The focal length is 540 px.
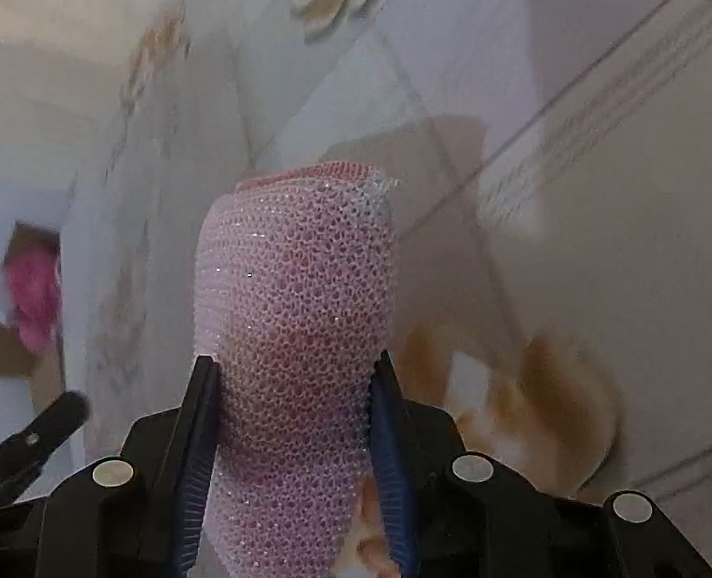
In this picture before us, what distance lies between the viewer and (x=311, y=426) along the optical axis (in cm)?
11.2

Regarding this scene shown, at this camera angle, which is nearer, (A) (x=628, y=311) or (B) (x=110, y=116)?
(A) (x=628, y=311)

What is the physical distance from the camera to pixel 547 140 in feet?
0.438

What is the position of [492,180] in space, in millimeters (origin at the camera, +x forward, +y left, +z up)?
(146, -39, 30)

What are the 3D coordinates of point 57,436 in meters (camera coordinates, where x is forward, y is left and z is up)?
(0.259, 0.165, -0.088)

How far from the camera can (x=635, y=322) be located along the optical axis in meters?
0.110

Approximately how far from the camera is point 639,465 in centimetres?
10.2

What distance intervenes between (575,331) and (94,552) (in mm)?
110

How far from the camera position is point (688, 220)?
102 millimetres

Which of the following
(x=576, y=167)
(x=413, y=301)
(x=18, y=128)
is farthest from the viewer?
(x=18, y=128)

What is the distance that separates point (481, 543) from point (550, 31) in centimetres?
13.3

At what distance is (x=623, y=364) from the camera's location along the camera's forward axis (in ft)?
0.362

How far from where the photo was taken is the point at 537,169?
0.135 m

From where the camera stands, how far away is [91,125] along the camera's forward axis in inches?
48.02

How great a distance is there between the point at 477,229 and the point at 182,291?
7.99 inches

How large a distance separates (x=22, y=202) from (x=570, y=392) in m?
1.450

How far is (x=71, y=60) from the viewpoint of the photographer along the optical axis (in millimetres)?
1031

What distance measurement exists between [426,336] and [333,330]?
5.3cm

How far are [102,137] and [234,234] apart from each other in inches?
20.66

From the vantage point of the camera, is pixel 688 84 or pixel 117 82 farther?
pixel 117 82

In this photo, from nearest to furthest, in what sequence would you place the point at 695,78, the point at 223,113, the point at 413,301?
the point at 695,78
the point at 413,301
the point at 223,113

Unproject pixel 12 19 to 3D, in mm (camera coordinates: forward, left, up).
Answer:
(878, 745, 582)

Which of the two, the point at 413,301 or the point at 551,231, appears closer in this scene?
the point at 551,231
